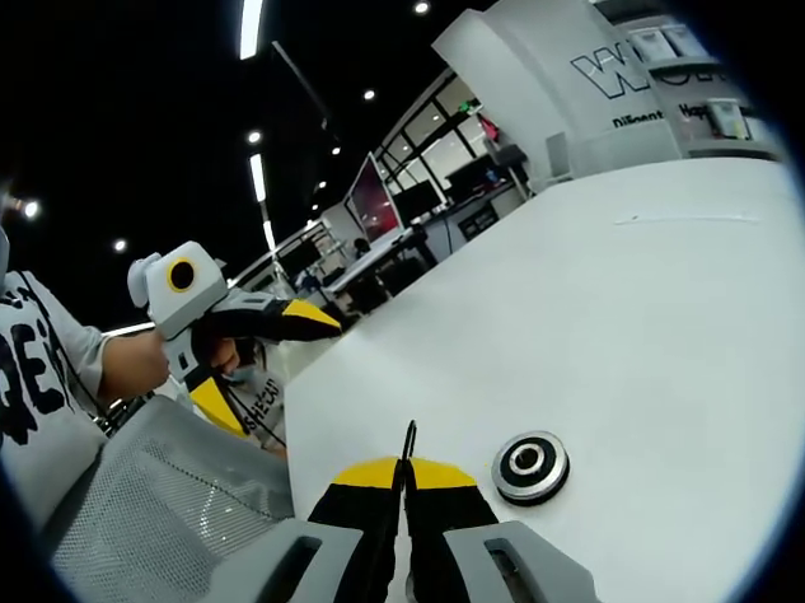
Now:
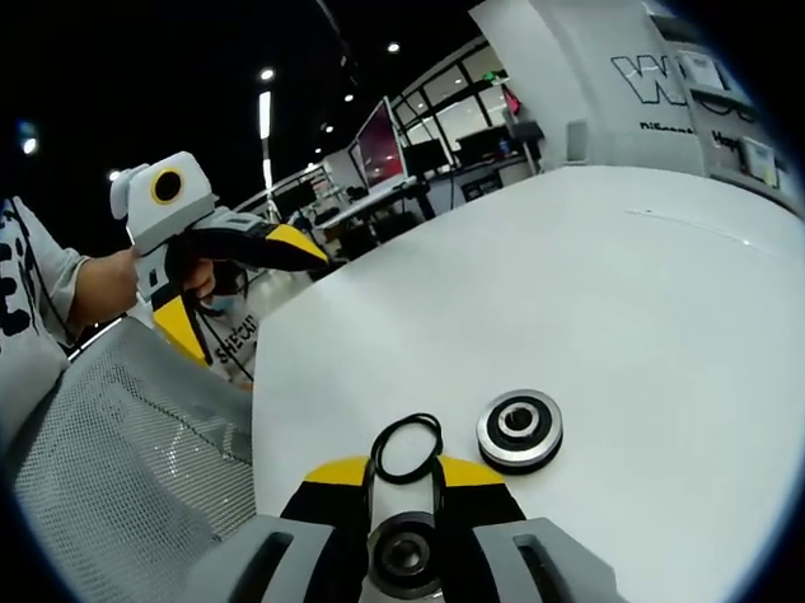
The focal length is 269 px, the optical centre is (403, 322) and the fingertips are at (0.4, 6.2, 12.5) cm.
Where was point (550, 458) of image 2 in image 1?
[558, 488]
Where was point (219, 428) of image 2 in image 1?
[255, 491]
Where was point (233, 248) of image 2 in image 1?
[252, 326]
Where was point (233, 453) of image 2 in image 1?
[271, 513]
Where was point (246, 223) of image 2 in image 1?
[261, 302]
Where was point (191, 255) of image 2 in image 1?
[214, 336]
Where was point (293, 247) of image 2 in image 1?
[308, 319]
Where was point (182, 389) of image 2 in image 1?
[218, 458]
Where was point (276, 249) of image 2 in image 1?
[293, 323]
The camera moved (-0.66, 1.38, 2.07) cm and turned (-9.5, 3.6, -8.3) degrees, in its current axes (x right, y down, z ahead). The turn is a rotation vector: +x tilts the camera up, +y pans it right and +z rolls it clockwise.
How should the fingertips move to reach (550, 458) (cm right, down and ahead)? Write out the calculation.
Match in image 1: (558, 488)
Lens distortion: too large to triangulate
Estimated depth ~ 10.1 cm
Right of the camera ~ 6.9 cm
Down from the camera ~ 6.3 cm
Offset = (right, down, depth) - fingertips = (6.9, 6.3, 10.1) - (0.4, 6.2, 12.5) = (6.5, 0.1, -2.4) cm
Between the fingers? no
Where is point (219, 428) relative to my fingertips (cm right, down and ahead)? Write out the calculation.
Match in image 1: (255, 491)
Lens distortion: too large to triangulate
Estimated depth ~ 20.8 cm
Right of the camera ~ -18.4 cm
Down from the camera ~ 10.5 cm
Offset = (right, down, depth) - fingertips = (-18.4, 10.5, 20.8) - (0.4, 6.2, 12.5) = (-18.8, 4.3, 8.3) cm
Between the fingers? no
